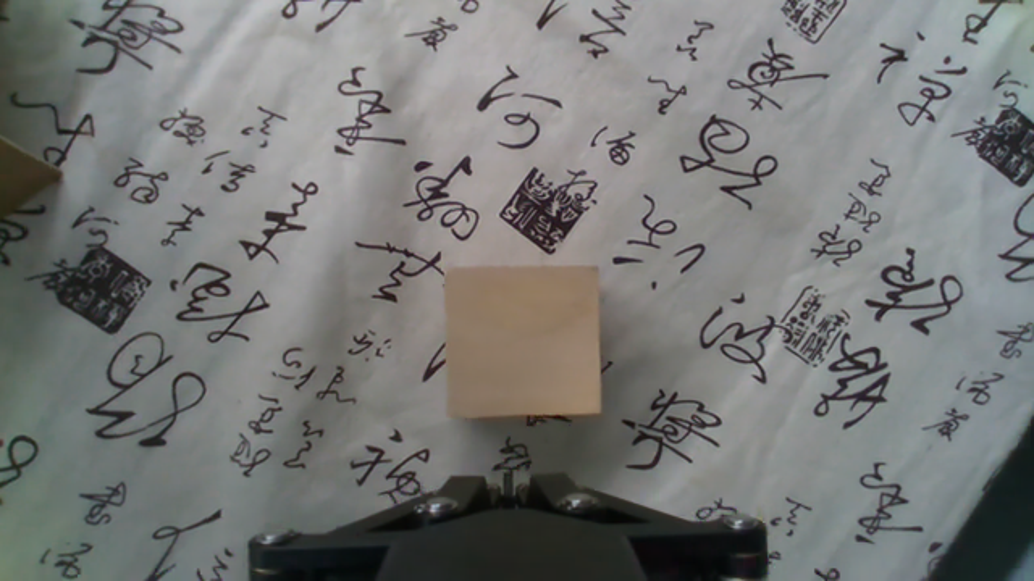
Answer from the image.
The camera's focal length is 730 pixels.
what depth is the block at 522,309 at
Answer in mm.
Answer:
282
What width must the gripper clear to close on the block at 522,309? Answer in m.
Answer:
0.059
